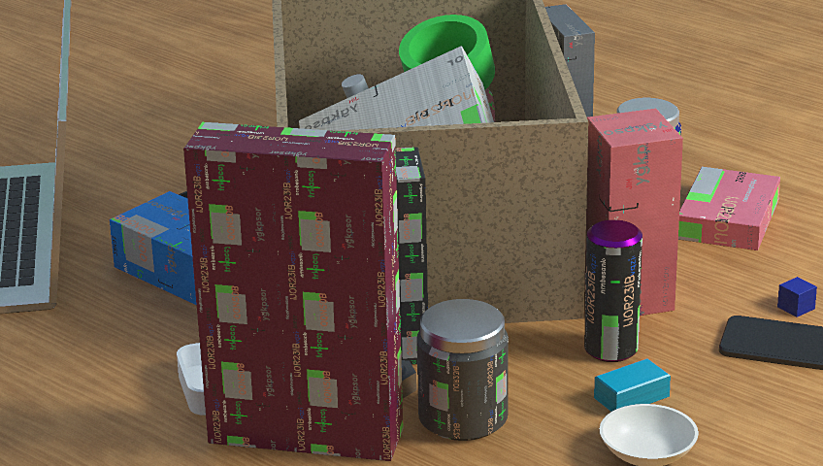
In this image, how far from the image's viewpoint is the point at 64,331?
6.534 ft

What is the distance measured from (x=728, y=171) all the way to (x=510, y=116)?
0.879 ft

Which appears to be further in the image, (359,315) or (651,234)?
(651,234)

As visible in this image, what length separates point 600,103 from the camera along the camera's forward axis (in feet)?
8.081

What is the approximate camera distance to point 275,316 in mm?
1726

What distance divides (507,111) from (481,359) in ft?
1.997

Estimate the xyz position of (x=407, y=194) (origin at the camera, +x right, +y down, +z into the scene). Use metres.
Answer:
(-0.004, -0.036, 1.832)

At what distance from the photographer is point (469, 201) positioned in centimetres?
191.9

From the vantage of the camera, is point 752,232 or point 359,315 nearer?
point 359,315

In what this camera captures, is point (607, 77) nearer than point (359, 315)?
No

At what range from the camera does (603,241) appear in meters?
1.857

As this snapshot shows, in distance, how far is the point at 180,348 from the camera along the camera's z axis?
1.958m

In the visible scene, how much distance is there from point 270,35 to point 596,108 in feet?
1.641

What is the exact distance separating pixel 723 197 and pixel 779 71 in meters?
0.439

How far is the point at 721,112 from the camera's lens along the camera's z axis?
7.979 feet

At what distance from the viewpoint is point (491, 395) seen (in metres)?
1.781

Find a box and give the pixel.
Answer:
(729,208)

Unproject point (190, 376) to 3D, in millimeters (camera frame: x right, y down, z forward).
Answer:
(-215, 139, 1905)
